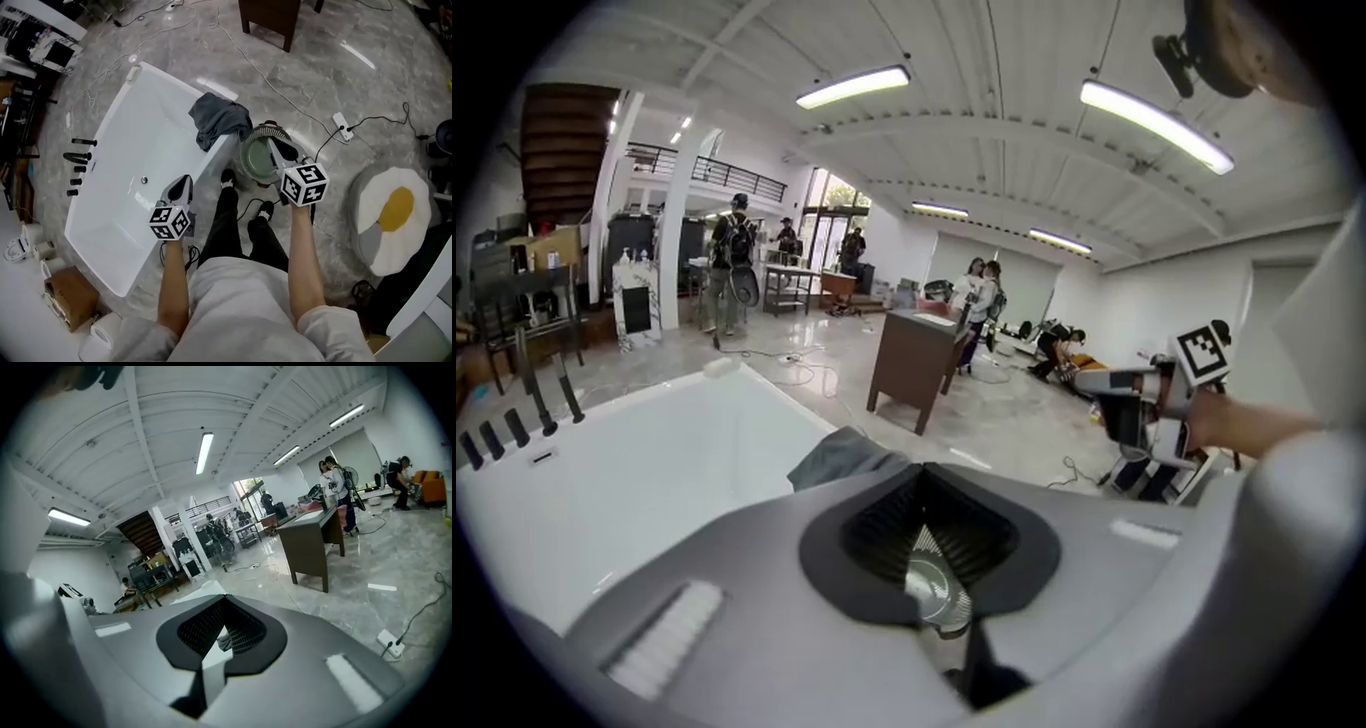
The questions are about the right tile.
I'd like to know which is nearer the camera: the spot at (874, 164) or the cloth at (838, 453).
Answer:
Should be the cloth at (838, 453).
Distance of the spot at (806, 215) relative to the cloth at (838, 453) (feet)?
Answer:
Roughly 23.6 ft in a straight line.
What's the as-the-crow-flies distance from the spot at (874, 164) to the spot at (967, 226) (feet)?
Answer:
Approximately 8.7 ft.
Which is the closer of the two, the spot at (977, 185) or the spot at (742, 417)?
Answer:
The spot at (742, 417) is closer to the camera.
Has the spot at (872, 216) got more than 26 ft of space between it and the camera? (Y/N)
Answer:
N.
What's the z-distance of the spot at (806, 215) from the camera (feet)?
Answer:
Somewhere near 17.0 ft.
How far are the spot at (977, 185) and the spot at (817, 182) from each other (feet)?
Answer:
Best guess: 16.0 ft.
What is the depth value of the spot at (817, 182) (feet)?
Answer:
15.8 ft.
